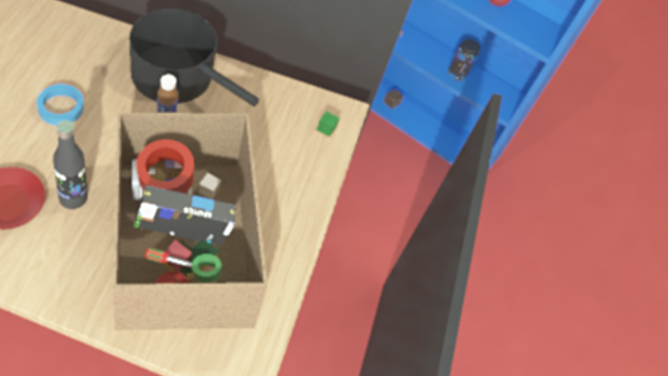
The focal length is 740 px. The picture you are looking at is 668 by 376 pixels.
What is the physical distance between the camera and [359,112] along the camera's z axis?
1755 mm

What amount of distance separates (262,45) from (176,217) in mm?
734

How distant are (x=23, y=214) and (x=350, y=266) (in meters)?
1.21

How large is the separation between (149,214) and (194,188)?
0.26m

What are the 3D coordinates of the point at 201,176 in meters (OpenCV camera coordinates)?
(-0.281, -0.024, 1.551)

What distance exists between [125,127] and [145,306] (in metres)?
0.38

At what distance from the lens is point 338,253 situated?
2414mm

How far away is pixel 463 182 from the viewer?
1.64 metres

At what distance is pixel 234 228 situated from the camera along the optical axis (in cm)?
149.6

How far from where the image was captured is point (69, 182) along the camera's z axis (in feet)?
4.46

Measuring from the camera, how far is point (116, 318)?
128.0cm

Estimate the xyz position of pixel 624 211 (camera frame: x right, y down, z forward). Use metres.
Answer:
(0.985, 0.077, 2.770)

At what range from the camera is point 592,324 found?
2.47 meters

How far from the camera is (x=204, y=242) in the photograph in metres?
1.42

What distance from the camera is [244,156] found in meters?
1.47

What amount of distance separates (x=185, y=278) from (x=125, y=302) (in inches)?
5.38

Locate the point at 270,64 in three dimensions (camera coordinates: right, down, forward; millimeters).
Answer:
(-168, -325, 1926)
